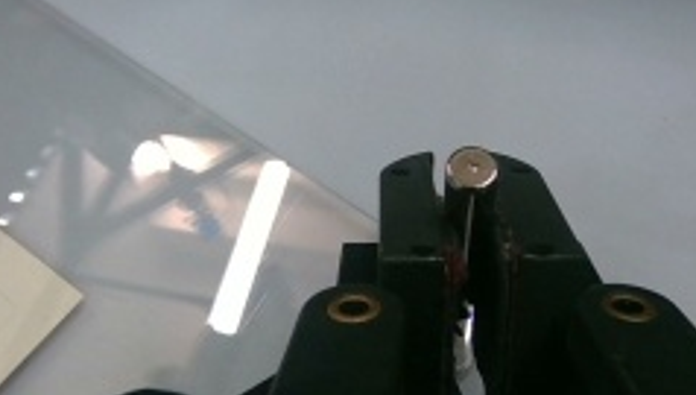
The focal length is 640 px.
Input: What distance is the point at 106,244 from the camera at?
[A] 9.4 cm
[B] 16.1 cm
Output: [B] 16.1 cm
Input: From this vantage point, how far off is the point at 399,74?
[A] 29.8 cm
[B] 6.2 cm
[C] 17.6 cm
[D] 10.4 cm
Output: [C] 17.6 cm
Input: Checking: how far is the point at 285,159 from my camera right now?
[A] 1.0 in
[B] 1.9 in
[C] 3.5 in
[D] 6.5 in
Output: [D] 6.5 in
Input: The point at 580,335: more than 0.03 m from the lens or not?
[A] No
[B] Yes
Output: [B] Yes
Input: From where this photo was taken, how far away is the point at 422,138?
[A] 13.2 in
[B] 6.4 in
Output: [B] 6.4 in
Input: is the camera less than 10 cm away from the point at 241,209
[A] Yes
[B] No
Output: [B] No
